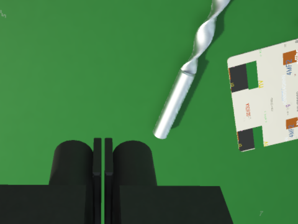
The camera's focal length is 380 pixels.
<question>The card, left or right of the fingertips, and how much?
Options: right 11.7 centimeters | left 11.7 centimeters</question>
<answer>right 11.7 centimeters</answer>
<question>What forward distance along the gripper's axis separates the fingertips from the card?
Options: 33.4 centimeters | 15.7 centimeters | 3.4 centimeters | 7.3 centimeters</question>
<answer>15.7 centimeters</answer>
<question>How far from the tips of my gripper is the drill bit?
Options: 62.8 centimeters | 32.1 centimeters | 122.8 centimeters | 16.4 centimeters</question>
<answer>16.4 centimeters</answer>
